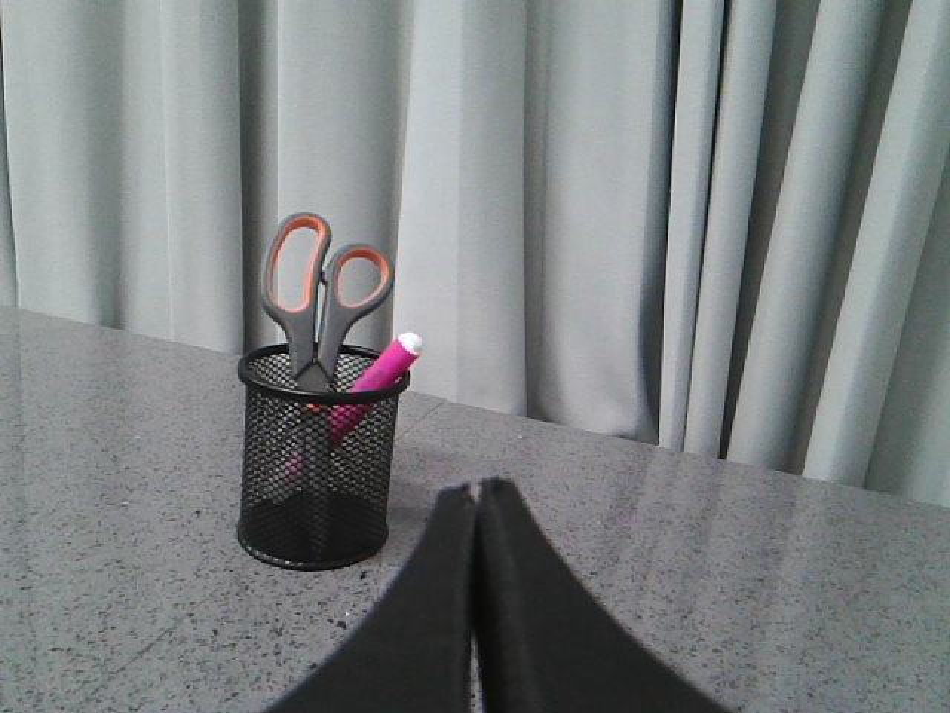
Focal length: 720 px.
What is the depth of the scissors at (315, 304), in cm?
41.2
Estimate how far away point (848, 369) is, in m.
0.557
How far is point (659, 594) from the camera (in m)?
0.388
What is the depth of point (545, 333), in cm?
65.0
